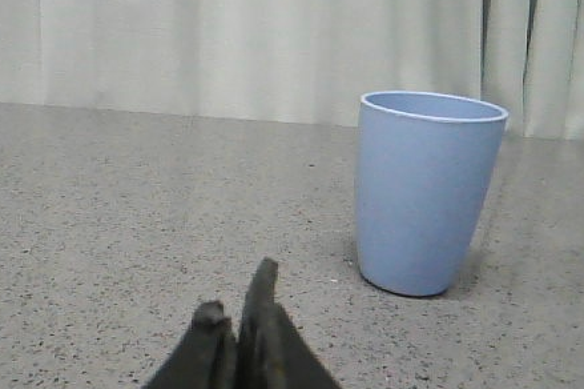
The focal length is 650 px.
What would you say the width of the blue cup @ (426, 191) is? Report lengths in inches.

2.7 in

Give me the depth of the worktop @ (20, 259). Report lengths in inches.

15.1 in

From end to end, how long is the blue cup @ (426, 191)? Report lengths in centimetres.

12.4 cm

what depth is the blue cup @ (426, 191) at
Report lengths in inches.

13.4 in

